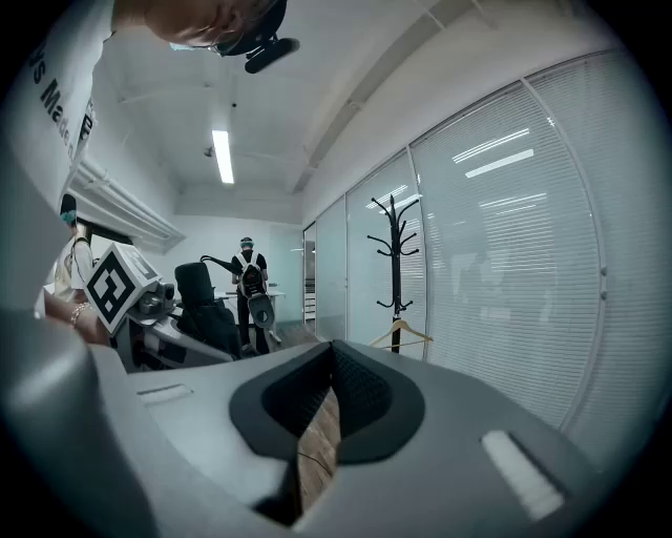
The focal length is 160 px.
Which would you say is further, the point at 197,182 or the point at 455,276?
the point at 197,182

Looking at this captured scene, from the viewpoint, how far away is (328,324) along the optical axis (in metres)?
2.97

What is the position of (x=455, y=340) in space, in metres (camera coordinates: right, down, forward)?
(1.000, 0.640, 1.046)

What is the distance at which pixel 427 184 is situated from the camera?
4.141 ft

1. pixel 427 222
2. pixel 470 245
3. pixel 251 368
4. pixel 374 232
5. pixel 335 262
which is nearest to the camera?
pixel 251 368

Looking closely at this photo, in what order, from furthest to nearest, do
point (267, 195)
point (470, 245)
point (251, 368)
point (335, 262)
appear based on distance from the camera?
point (267, 195), point (335, 262), point (470, 245), point (251, 368)

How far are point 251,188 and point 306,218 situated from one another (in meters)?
1.64

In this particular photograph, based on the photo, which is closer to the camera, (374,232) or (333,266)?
(374,232)

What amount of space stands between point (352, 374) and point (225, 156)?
2976mm

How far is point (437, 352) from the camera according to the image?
1170 mm

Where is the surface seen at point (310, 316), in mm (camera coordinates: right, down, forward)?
(-598, 1336, 3833)

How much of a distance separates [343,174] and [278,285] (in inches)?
114.17

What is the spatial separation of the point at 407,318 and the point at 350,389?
163.8 centimetres

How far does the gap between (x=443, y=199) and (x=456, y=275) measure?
2.147 ft

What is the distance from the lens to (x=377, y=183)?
183.9 cm

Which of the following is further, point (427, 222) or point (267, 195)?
point (267, 195)

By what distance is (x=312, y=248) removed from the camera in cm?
387.2

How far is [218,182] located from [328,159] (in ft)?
8.73

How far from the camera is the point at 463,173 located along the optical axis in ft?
3.15

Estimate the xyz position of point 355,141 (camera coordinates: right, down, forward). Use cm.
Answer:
(33.9, -194.6, 214.9)

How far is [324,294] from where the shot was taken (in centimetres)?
307.5

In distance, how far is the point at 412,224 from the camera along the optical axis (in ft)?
4.72

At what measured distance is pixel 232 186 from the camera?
3.37m
